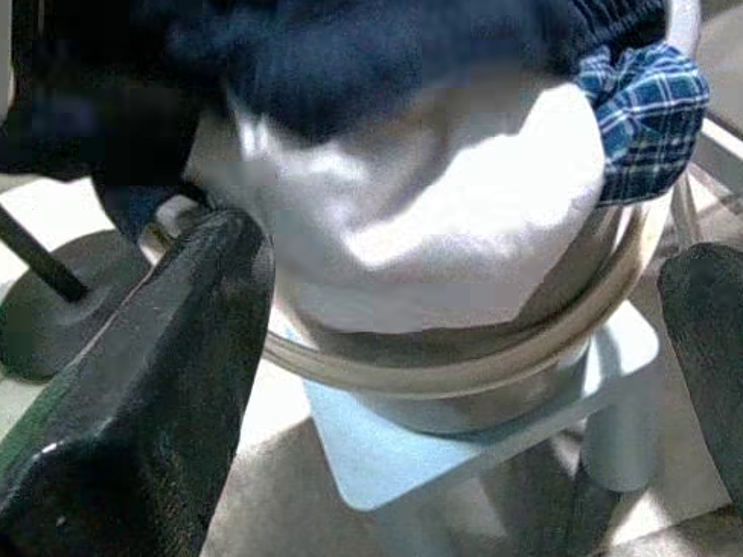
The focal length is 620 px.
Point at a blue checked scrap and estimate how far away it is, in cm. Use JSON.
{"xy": [650, 95], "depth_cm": 24.5}
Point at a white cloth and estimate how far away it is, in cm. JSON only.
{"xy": [427, 219], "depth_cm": 22.8}
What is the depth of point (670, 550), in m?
0.68
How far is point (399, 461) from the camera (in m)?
0.50
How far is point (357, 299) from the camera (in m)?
0.25
